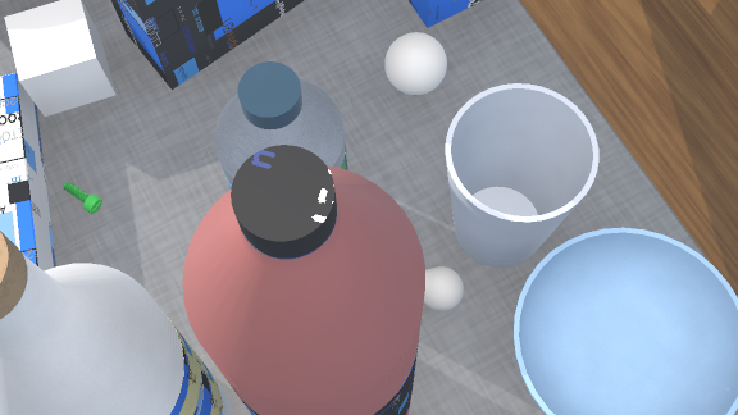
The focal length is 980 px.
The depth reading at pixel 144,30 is 585 millimetres.
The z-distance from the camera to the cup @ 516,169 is 591 millimetres.
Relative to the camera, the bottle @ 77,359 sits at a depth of 349 millimetres.
